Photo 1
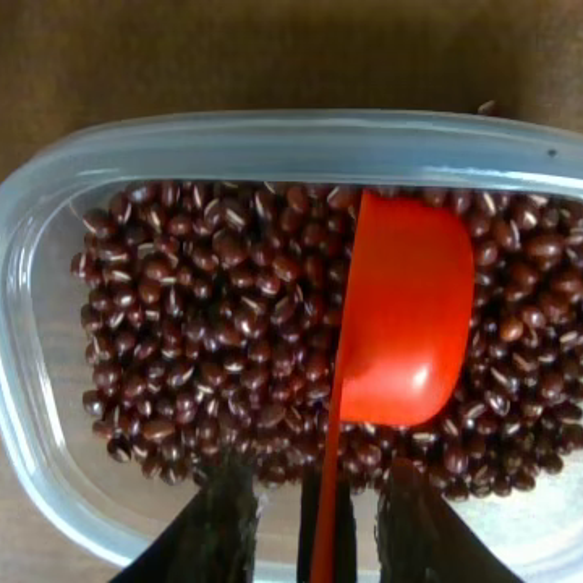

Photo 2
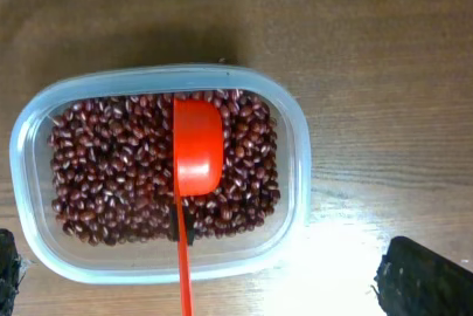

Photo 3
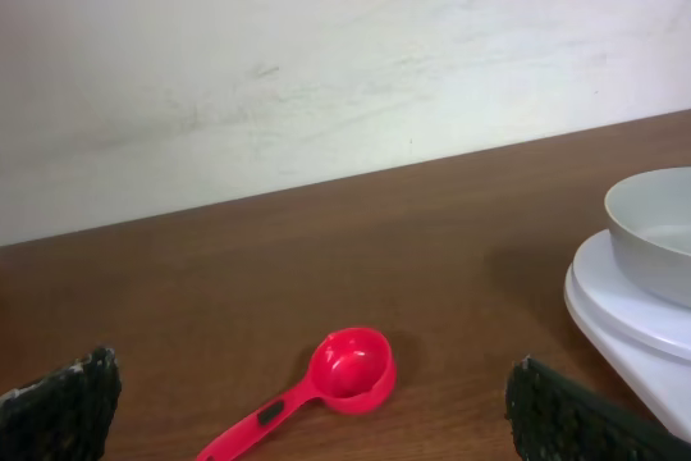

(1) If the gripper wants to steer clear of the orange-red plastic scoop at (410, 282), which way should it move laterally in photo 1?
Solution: Left
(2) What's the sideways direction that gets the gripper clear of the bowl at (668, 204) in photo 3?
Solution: Left
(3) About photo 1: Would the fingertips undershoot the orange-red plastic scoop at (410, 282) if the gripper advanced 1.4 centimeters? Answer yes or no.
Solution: Yes
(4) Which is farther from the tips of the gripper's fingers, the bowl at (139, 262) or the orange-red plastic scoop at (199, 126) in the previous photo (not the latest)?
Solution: The bowl
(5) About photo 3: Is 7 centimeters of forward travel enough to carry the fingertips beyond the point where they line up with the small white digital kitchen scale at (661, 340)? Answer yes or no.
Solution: No
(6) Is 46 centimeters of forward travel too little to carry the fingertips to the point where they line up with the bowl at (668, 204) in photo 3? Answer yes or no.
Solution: No
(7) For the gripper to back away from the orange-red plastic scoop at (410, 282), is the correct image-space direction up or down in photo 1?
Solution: Down
